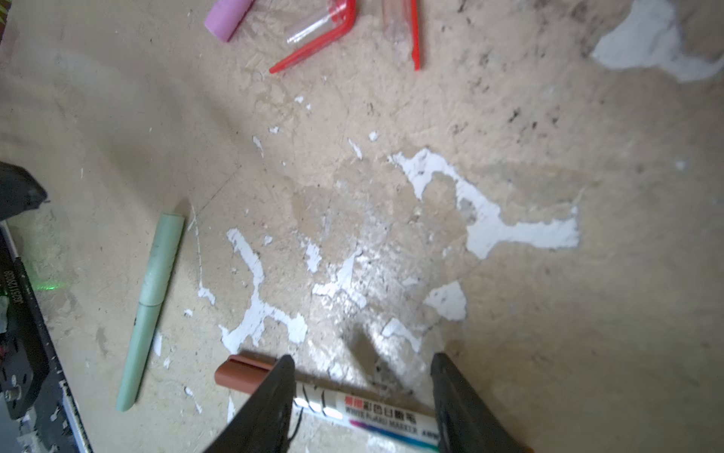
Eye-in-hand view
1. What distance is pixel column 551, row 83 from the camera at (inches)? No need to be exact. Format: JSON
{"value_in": 3}
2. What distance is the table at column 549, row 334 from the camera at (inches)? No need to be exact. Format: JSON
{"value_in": 3}
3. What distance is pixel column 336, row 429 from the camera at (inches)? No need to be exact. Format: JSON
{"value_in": 5}
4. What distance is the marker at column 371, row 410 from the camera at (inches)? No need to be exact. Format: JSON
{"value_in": 4}
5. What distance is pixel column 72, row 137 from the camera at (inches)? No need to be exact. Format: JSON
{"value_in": 9}
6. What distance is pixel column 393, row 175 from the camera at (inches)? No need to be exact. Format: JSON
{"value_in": 4}
